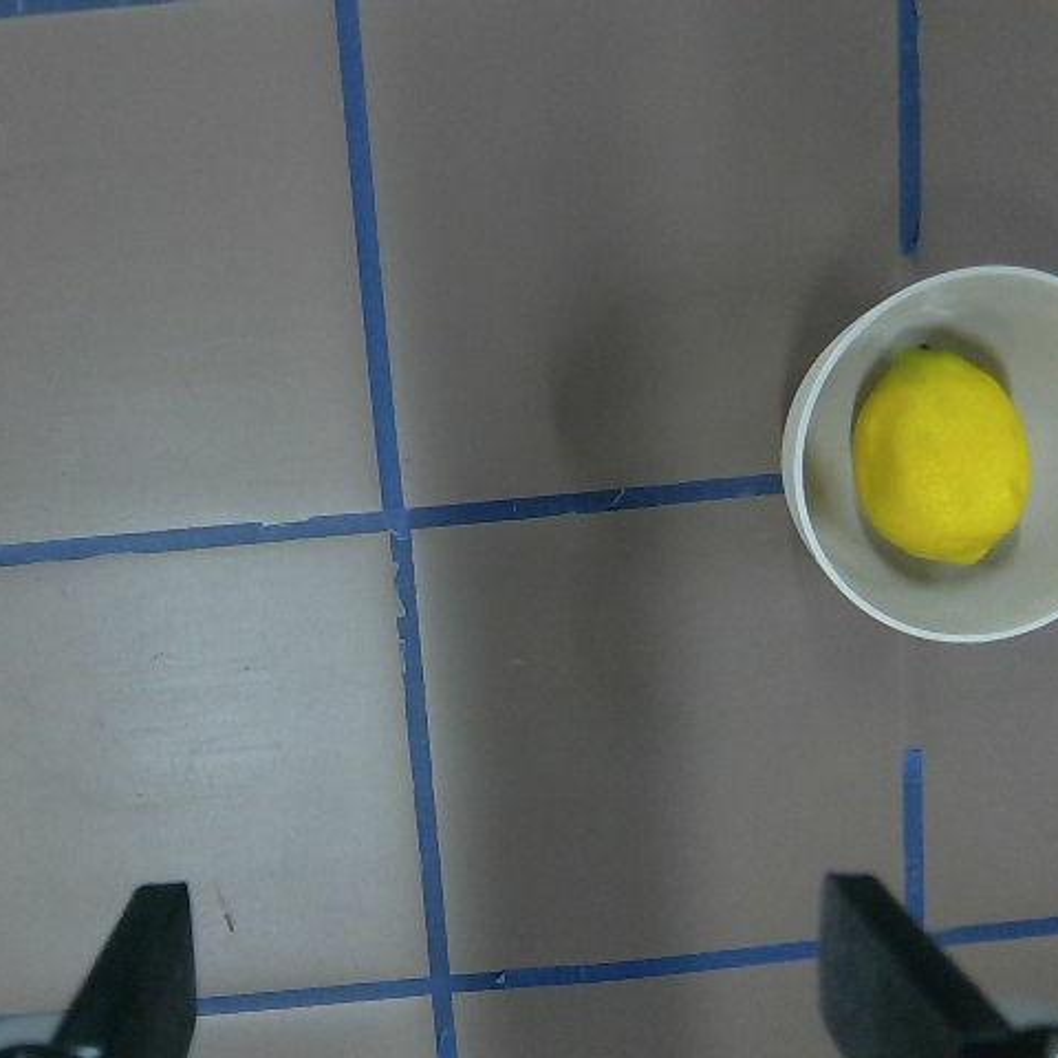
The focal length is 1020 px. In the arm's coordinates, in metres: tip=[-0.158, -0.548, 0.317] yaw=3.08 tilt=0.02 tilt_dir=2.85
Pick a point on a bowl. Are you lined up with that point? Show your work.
Bowl: pixel (1023, 325)
Spot straight below the gripper: (439, 574)
Error right in the image ≈ 0.244 m
Error up in the image ≈ 0.108 m
Image right, in the arm's axes = (cos(yaw), sin(yaw)) = (cos(3.08), sin(3.08)) = (-0.998, 0.062)
Image up, in the arm's axes = (-sin(yaw), cos(yaw)) = (-0.062, -0.998)
Move = error right * image right + error up * image up = 0.244 * (-0.998, 0.062) + 0.108 * (-0.062, -0.998) = (-0.250, -0.093) m
Target = tip + move = (-0.158, -0.548) + (-0.250, -0.093) = (-0.408, -0.641) m
Length of the move = sqrt((-0.250)^2 + (-0.093)^2) = 0.267 m
Lined up (within 0.02 m)? 0.267 >= 0.02, so no
